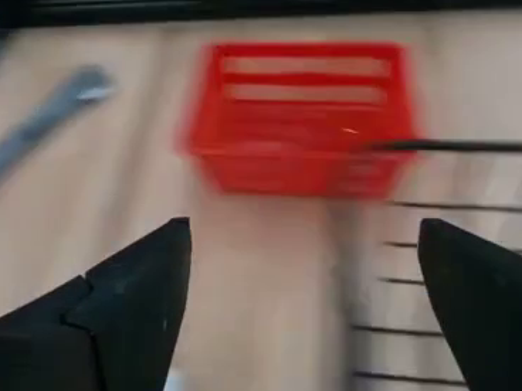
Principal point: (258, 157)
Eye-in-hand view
In centimetres, how far is the black horizontal bar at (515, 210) from the fingertips along x, y and z, given camera axes x right, y down, z forward? Positive values mean it lies in that axis's positive direction from the fingertips.
15.9, 1.6, 19.5
